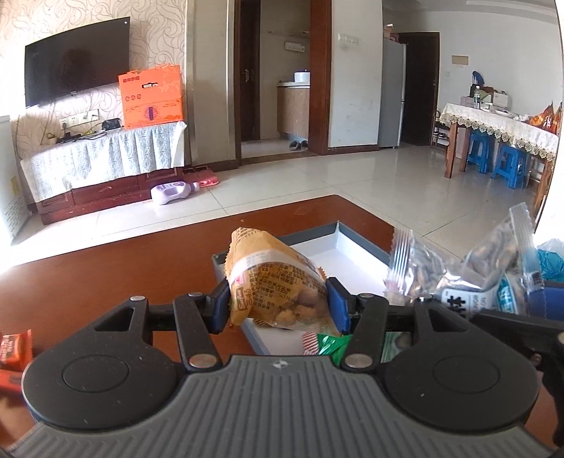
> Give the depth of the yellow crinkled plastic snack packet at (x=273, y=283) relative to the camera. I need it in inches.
I'd estimate 4.4 in.
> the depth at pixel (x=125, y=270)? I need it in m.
Estimated at 0.299 m.
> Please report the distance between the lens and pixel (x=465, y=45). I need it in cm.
Approximately 273.7 cm.
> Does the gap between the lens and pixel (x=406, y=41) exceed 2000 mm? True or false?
true
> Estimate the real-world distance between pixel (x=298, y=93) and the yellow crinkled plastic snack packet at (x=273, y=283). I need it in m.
About 3.394 m apart.
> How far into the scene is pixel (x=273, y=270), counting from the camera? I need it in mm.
111 mm, roughly.
